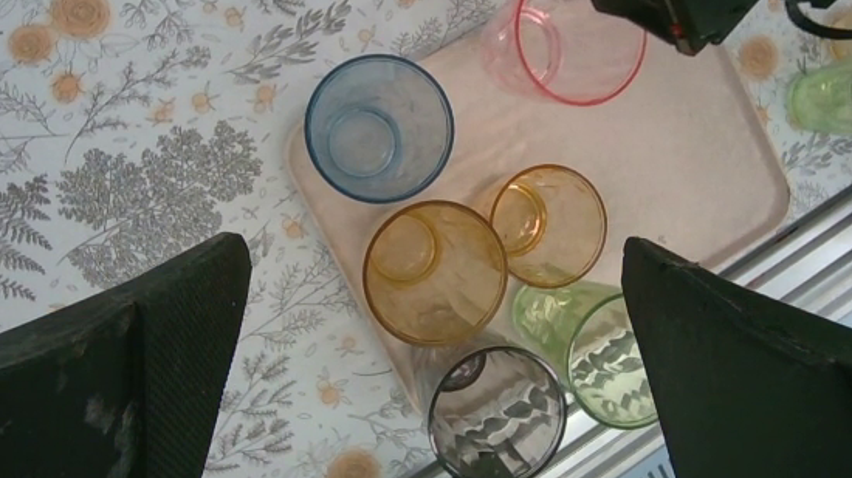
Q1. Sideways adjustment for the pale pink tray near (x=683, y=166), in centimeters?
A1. 21.8 right

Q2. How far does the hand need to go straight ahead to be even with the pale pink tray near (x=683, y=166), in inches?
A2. 10.4

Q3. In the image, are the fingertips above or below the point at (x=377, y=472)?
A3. above

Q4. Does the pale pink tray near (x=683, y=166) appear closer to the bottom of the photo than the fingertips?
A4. no

